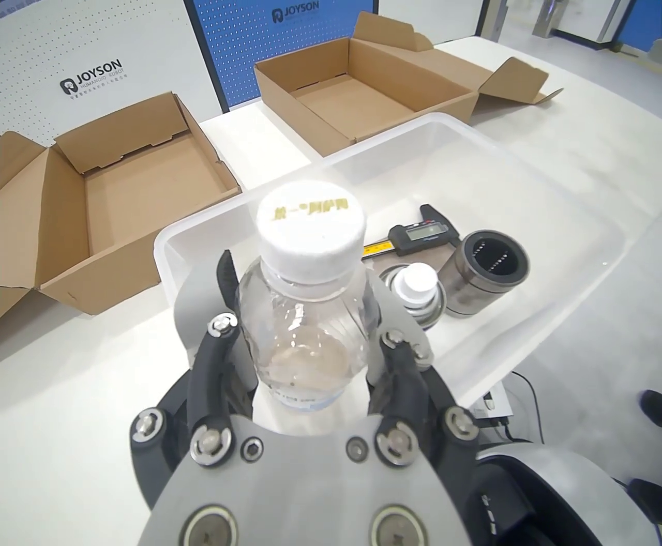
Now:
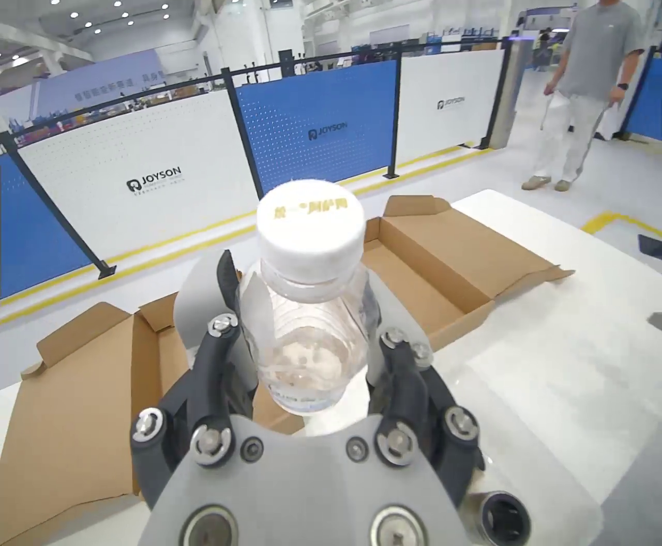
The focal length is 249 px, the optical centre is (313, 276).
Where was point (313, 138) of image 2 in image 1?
[278, 20]
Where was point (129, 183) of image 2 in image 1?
[63, 83]
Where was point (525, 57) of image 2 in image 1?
out of view
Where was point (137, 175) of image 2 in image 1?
[72, 74]
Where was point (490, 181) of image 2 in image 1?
hidden
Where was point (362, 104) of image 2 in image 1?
out of view
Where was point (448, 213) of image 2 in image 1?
[430, 51]
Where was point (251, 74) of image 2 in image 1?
out of view
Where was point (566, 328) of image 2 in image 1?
[553, 141]
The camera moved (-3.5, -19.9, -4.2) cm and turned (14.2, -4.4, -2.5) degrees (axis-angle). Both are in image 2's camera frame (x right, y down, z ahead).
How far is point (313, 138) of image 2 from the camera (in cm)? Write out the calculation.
Same point in image 1: (278, 20)
Lens distortion: too large to triangulate
Depth ≈ 222.6 cm
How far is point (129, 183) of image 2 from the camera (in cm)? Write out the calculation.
Same point in image 1: (63, 83)
Lens distortion: too large to triangulate
Depth ≈ 182.9 cm
